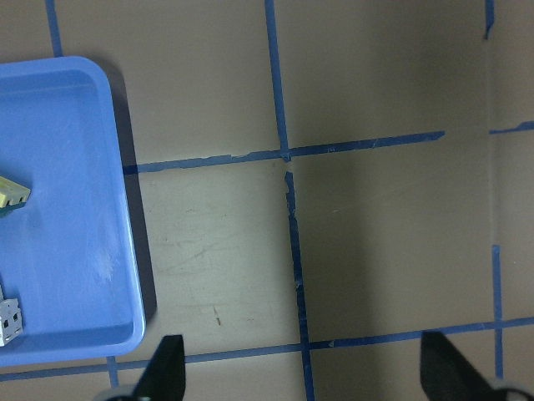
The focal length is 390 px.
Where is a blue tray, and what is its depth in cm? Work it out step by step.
Pixel: (69, 267)
Endpoints: (72, 57), (72, 358)
Apparent size = 358 - 57 = 301 px
Real size ≈ 33.3 cm
Distance = focal length × real size / apparent size = 390 × 33.3 / 301 = 43.1 cm
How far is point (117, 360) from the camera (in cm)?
47.5
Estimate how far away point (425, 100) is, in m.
0.439
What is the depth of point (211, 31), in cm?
42.6
